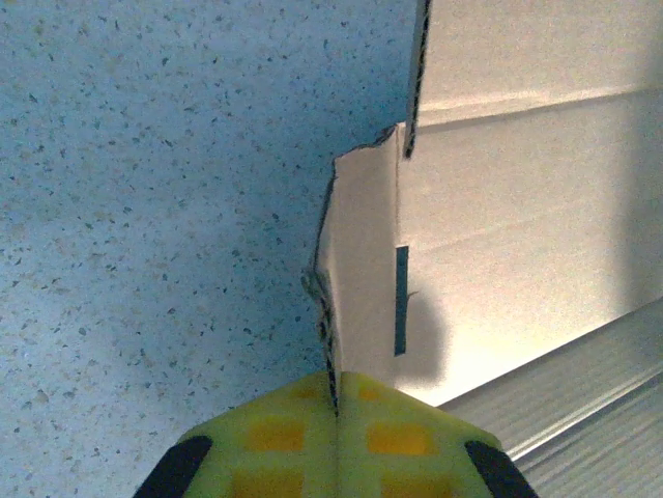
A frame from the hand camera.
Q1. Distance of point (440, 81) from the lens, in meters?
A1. 0.199

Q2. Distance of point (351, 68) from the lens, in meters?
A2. 0.228

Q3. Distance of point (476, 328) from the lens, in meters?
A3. 0.234

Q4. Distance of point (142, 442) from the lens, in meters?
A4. 0.173

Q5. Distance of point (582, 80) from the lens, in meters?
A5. 0.237

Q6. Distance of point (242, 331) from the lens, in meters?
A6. 0.193

